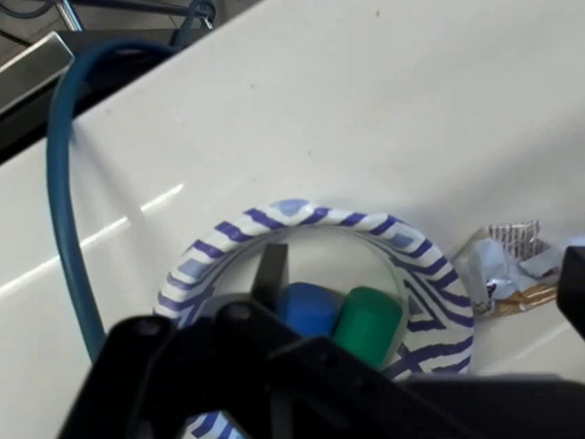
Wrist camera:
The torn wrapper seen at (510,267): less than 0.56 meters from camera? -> Yes.
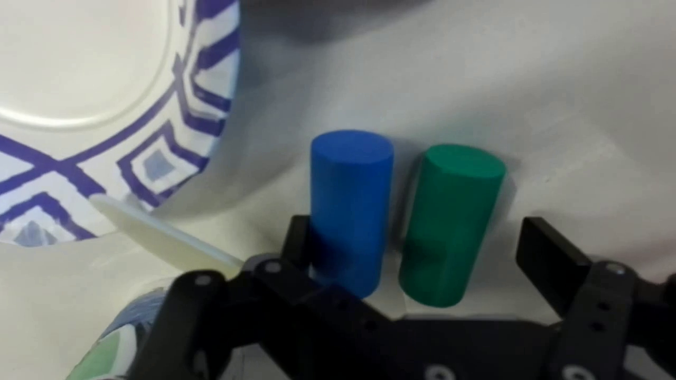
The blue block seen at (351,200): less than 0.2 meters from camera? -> Yes.
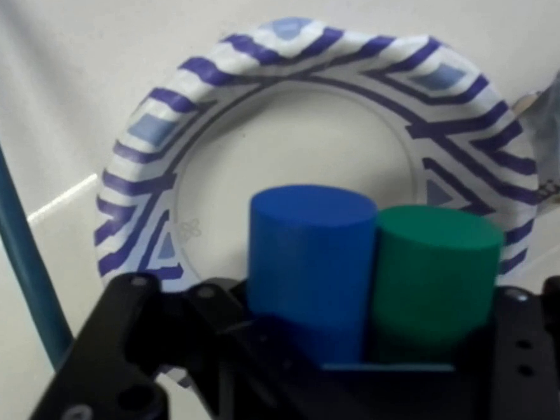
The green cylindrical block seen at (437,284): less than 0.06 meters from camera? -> No.
